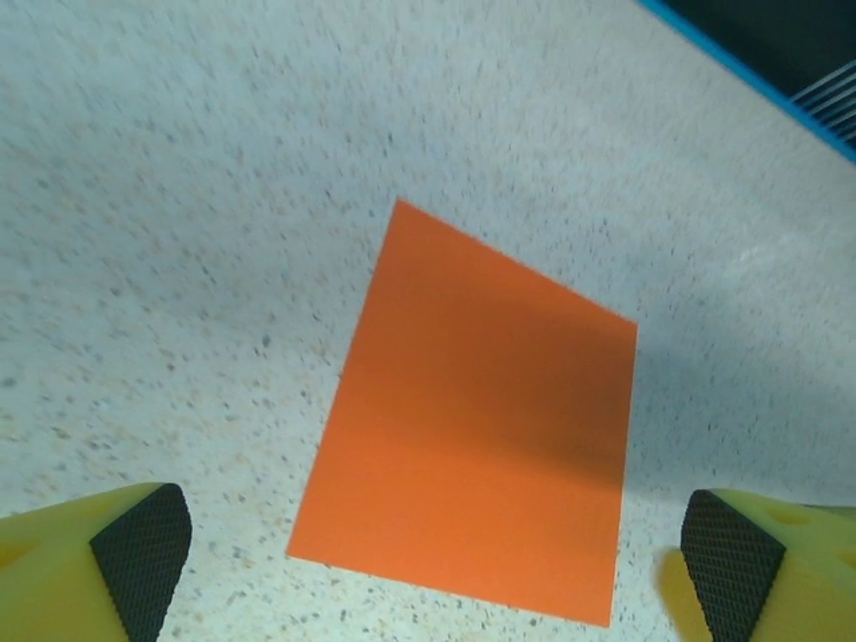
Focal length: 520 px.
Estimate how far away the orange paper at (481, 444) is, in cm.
29.2
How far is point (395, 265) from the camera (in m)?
0.28
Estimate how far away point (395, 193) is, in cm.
29.5
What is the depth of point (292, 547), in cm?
22.2
